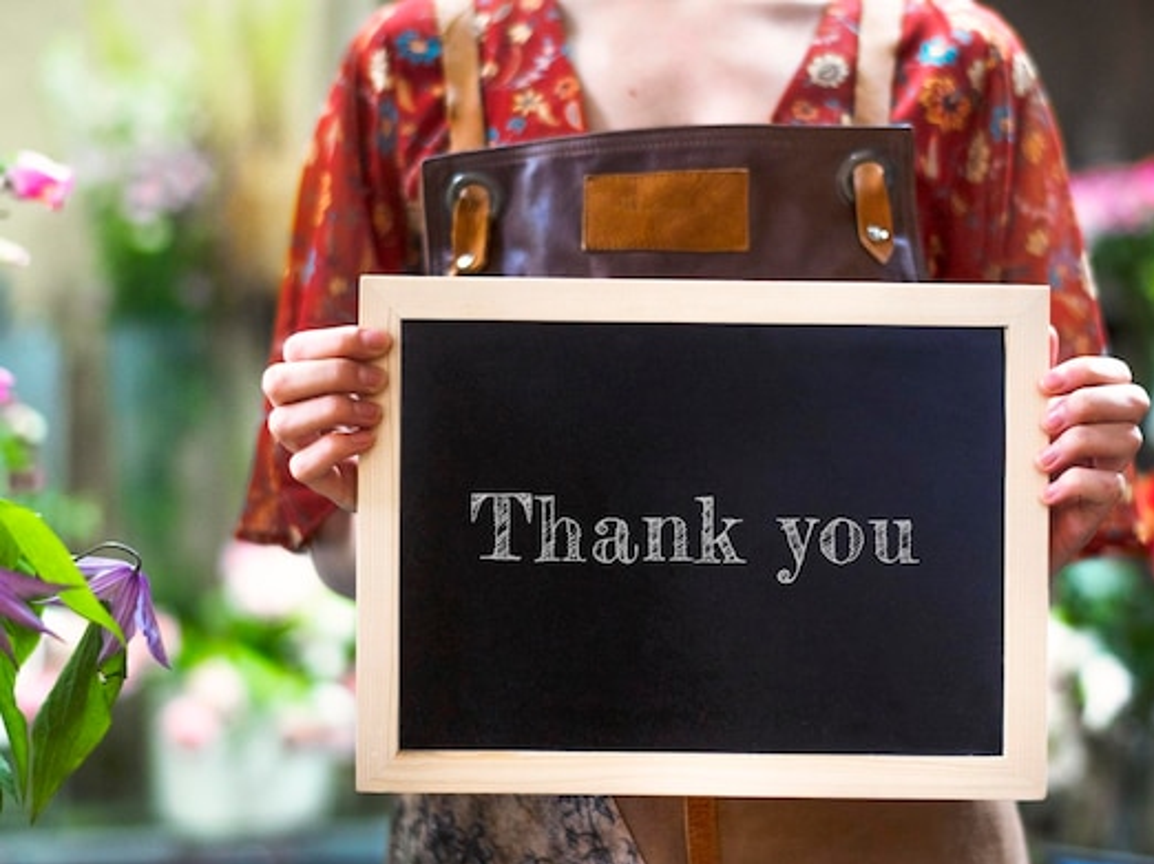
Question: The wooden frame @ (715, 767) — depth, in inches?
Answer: 56.4 in

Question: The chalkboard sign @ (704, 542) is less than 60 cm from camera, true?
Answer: no

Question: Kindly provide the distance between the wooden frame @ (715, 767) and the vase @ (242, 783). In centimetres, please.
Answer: 119.9 cm

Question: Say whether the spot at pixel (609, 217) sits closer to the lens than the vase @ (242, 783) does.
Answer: yes

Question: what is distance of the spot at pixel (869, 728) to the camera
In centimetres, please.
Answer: 144.4 cm

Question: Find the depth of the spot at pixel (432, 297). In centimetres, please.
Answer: 143.6 cm

